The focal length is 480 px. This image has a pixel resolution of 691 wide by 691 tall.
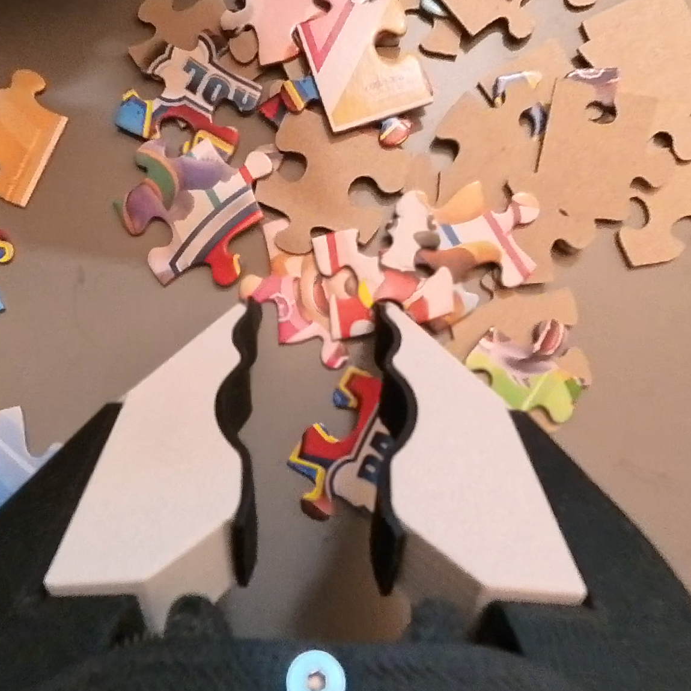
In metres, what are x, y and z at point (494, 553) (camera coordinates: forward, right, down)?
(0.068, 0.020, 0.029)

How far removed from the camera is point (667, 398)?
0.524ft

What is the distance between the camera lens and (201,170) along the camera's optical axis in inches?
6.20

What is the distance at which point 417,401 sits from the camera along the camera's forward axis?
0.313 feet

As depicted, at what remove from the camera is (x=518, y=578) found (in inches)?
2.56

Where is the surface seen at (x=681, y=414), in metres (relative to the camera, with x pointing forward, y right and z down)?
(0.159, 0.105, 0.022)

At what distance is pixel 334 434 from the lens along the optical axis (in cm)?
15.4

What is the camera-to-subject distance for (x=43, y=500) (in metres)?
0.071

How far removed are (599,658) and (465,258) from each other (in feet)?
0.396

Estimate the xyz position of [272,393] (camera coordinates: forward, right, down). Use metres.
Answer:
(0.153, -0.024, 0.016)

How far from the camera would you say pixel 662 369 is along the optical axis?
0.160 metres

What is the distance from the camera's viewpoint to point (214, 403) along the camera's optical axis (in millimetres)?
92

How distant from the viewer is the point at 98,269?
15.4 centimetres
